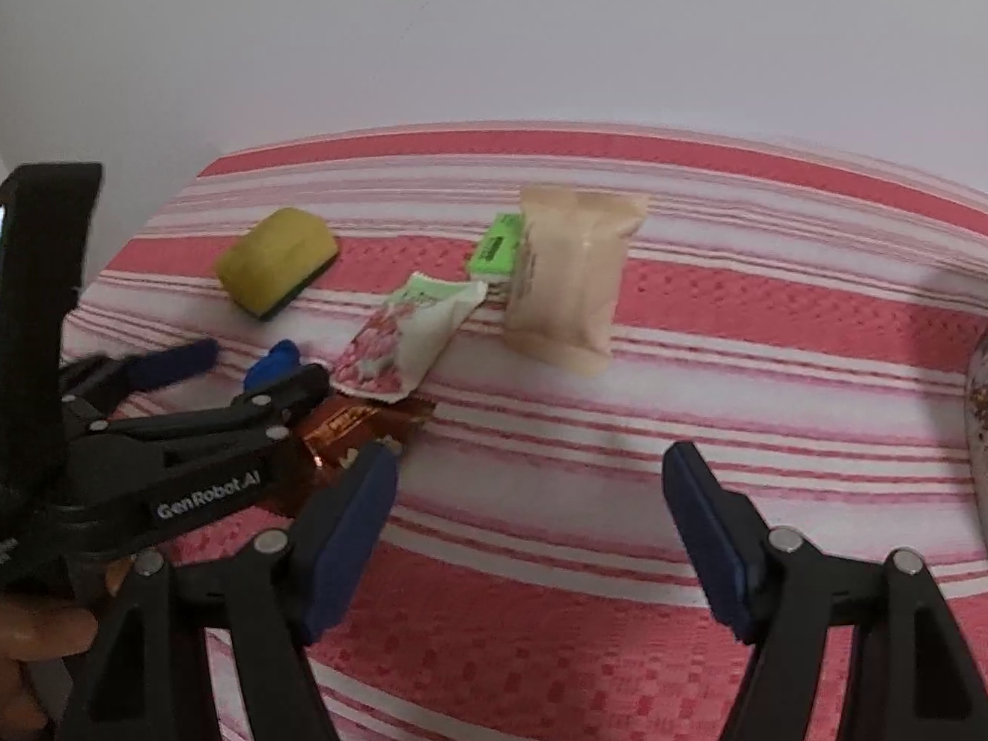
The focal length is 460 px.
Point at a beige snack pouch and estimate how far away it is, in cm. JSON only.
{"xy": [572, 253], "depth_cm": 16.3}
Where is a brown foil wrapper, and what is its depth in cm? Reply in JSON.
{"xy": [335, 432], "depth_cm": 14.8}
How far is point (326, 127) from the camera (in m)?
0.435
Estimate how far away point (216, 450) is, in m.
0.108
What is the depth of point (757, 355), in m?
0.190
